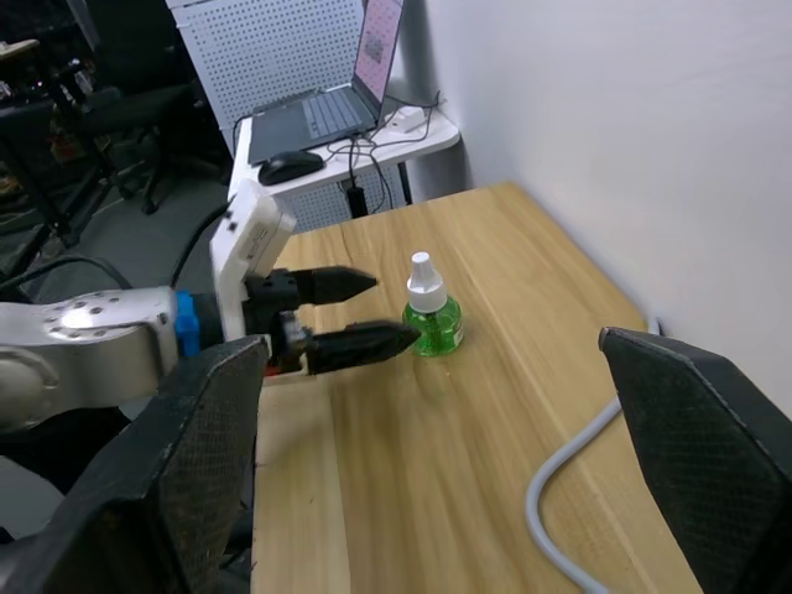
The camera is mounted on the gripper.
**Question:** how long the white cap is in cm?
**Answer:** 4.5

**Question:** In this picture, how far from the camera is the green liquid bottle in cm?
**Answer:** 35.4

**Question:** How wide is the white cap, so I know how far to open the claw in cm?
**Answer:** 2.5

**Question:** Please compare the white cap and the laptop and say which is nearer to the camera.
**Answer:** white cap

